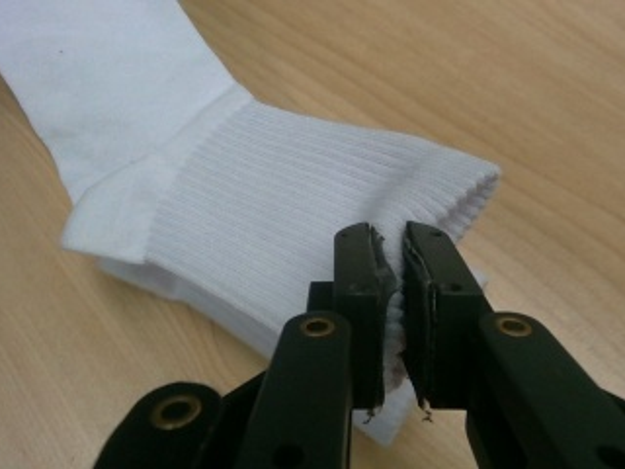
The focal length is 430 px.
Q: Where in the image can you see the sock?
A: 260,206
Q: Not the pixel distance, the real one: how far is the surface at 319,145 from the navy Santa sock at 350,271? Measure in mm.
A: not in frame
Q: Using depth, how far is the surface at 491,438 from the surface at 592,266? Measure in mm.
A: roughly 122 mm
